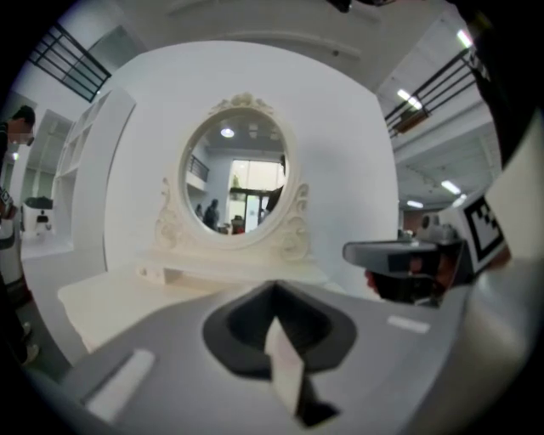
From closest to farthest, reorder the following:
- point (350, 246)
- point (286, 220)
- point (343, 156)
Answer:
point (350, 246) → point (286, 220) → point (343, 156)

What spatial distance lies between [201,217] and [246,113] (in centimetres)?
50.2

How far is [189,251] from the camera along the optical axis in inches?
17.69

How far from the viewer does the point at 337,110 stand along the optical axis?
1.761 feet

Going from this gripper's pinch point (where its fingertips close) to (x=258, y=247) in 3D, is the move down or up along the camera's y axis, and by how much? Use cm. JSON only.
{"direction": "down", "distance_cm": 5.7}

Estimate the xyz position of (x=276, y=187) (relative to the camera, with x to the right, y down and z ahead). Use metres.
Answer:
(0.013, -0.118, 0.493)

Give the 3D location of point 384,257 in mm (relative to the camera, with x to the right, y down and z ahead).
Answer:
(110, 40, 101)

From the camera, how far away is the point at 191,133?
1.437 ft

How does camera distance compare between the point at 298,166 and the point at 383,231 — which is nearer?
the point at 298,166

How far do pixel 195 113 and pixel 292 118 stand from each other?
0.493m

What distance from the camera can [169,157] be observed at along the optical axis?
1.494ft

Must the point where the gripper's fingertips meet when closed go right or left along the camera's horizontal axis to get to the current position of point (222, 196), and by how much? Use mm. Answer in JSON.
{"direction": "left", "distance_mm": 215}

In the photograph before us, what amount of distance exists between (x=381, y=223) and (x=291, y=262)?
0.500m

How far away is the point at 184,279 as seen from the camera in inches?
15.96

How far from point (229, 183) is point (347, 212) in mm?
523

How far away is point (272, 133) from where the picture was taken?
492 mm

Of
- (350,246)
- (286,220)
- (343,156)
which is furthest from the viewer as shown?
(343,156)

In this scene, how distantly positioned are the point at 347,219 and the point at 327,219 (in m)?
0.098

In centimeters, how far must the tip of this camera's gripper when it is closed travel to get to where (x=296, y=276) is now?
30.0

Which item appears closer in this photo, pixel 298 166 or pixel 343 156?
pixel 298 166

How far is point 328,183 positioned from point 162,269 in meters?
0.718

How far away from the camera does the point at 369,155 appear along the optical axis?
21.23 inches

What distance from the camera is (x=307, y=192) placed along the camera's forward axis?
479 mm

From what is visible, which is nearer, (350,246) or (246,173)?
(350,246)

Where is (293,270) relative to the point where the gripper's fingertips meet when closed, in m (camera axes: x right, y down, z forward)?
(0.062, 0.130, 0.310)

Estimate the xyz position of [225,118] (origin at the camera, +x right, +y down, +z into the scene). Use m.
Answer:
(-0.222, -0.462, 0.490)

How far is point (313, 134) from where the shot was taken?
52.3 centimetres
